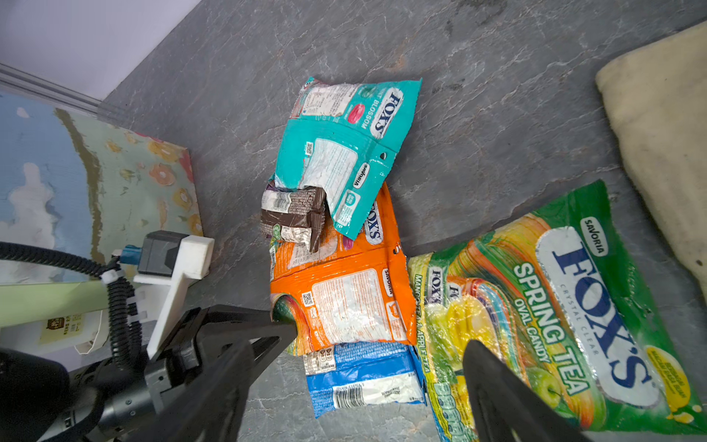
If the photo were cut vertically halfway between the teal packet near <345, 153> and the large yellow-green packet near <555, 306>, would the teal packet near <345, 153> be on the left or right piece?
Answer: left
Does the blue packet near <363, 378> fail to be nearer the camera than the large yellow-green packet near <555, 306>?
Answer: yes
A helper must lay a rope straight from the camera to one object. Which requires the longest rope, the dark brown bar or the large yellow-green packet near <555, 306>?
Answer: the dark brown bar
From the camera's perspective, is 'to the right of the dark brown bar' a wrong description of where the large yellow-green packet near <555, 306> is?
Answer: no
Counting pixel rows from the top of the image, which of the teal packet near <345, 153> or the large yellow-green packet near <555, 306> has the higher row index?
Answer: the large yellow-green packet
